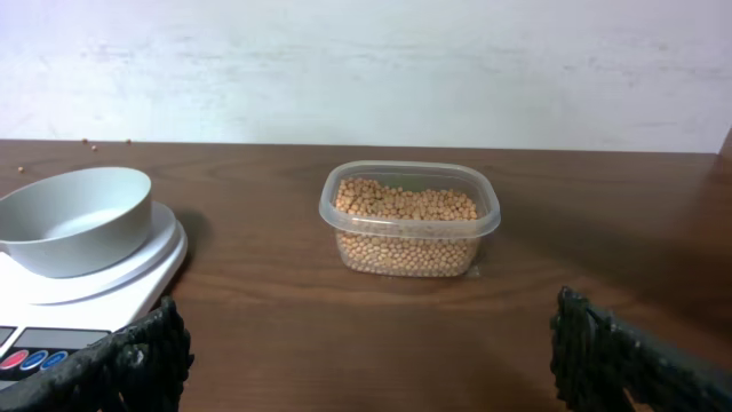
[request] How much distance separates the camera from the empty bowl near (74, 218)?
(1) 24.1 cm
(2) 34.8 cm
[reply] 2
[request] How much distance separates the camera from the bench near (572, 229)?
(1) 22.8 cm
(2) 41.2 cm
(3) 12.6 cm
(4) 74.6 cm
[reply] 2
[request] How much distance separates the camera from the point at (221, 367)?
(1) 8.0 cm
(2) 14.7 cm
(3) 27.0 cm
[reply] 3
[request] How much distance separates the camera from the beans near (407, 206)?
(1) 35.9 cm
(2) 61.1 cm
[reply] 1
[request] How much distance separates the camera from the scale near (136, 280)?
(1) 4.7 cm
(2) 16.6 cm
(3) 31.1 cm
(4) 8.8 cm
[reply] 3
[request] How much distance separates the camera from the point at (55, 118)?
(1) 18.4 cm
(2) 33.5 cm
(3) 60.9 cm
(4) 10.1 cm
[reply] 3
